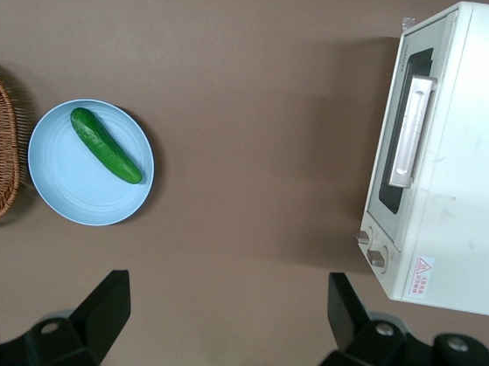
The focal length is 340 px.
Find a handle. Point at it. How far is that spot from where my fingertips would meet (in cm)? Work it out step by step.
Where the fingertips would meet: at (235, 272), depth: about 15.5 cm
Handle: at (422, 86), depth: about 38.9 cm
Forward = object depth - fingertip depth = 38.9 - 15.5 = 23.4 cm
Right of the fingertips: about 20.3 cm
Down from the fingertips: about -13.6 cm
Total distance = sqrt(forward^2 + right^2 + down^2) = sqrt(23.4^2 + 20.3^2 + (-13.6)^2) = 33.8 cm
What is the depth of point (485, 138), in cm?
37.7
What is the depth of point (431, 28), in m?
0.426
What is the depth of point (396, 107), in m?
0.521
